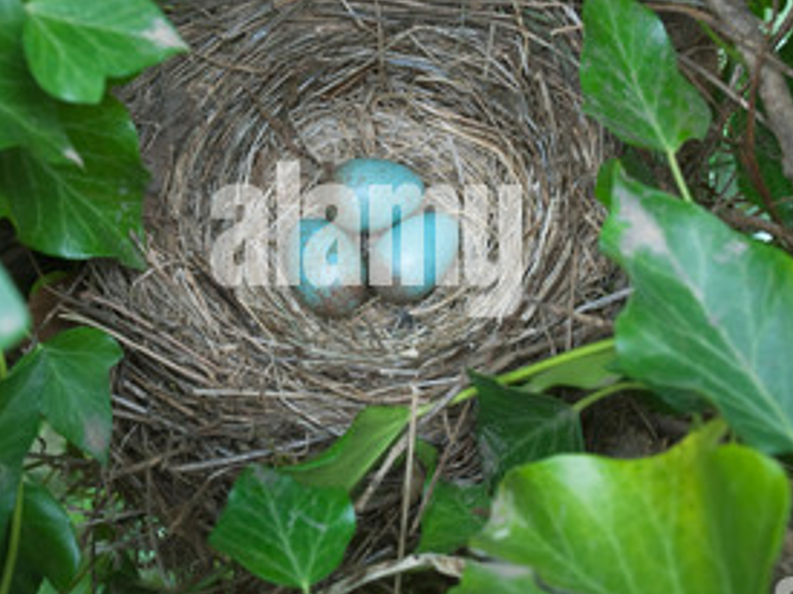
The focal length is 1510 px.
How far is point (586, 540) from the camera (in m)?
0.336
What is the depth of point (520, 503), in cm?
34.3
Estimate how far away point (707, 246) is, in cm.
36.1
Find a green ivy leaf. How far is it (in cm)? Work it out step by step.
Location: (632, 560)
Edges: (465, 589), (782, 534)
Size in pixels = sqrt((782 - 465)^2 + (589 - 534)^2) = 322 px
Actual size ≈ 7.0 cm
Distance = focal length * actual size / size in pixels = 1510 * 7.0 / 322 = 32.8 cm
